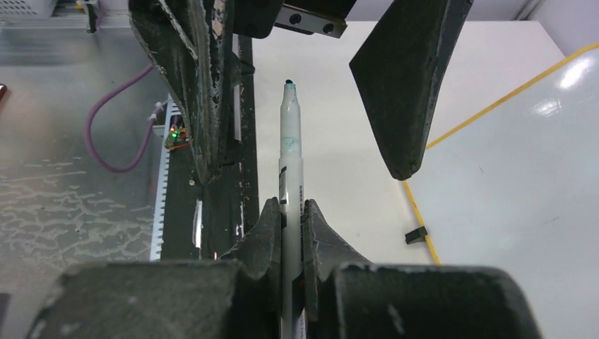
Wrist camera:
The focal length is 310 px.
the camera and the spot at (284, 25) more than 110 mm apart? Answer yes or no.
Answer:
yes
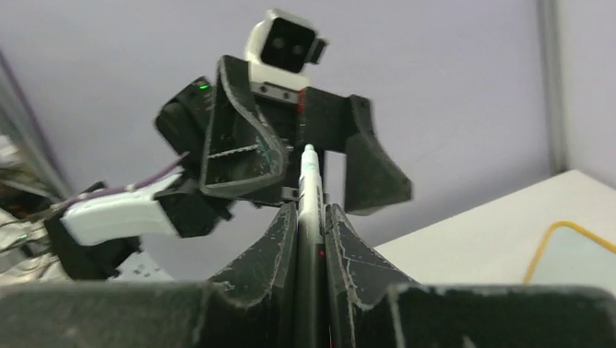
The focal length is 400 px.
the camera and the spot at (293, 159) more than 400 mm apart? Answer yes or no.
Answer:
no
